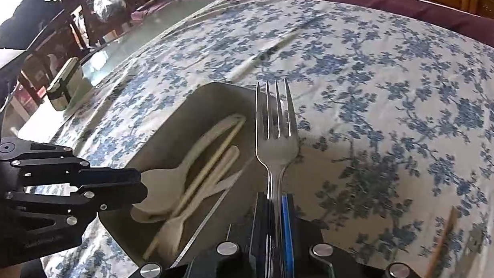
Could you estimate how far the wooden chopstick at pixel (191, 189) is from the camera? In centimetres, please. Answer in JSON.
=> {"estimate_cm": 24.8}
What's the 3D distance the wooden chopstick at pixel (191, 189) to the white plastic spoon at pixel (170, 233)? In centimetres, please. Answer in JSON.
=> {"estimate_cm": 5.5}
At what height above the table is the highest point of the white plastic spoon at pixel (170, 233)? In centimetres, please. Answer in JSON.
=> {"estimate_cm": 1.9}
